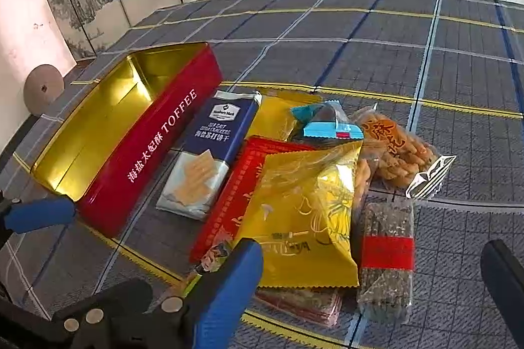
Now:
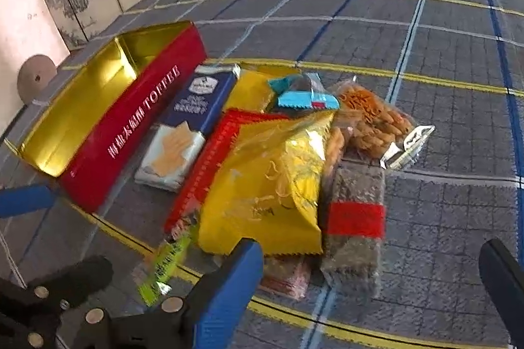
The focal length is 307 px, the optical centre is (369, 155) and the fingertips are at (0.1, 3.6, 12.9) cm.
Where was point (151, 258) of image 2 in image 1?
[180, 287]
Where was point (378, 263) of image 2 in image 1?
[410, 294]
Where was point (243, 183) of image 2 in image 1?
[276, 217]
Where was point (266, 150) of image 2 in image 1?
[297, 185]
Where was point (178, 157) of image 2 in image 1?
[202, 186]
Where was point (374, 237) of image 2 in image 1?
[406, 270]
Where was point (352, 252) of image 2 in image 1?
[387, 284]
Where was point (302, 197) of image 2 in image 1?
[336, 232]
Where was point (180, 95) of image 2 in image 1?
[200, 121]
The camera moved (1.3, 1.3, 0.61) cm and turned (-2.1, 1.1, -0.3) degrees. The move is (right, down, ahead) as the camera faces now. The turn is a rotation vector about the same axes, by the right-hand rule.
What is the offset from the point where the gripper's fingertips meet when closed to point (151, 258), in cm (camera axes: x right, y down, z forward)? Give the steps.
In image 1: (180, 287)
Lens distortion: too large to triangulate
Estimated depth ~ 14.8 cm
Right of the camera ~ -13.6 cm
Down from the camera ~ 6.4 cm
From the fingertips = (right, down, depth) - fingertips = (-13.6, 6.4, 14.8) - (0.1, 3.6, 12.9) = (-13.7, 2.8, 1.9) cm
Would the fingertips close on that exact spot? no
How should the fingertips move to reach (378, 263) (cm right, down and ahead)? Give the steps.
In image 1: (410, 294)
Lens distortion: too large to triangulate
Estimated depth ~ 13.1 cm
Right of the camera ~ 0.4 cm
Down from the camera ~ 4.8 cm
From the fingertips = (right, down, depth) - fingertips = (0.4, 4.8, 13.1) - (0.1, 3.6, 12.9) = (0.3, 1.2, 0.2) cm
Would the fingertips close on that exact spot? maybe
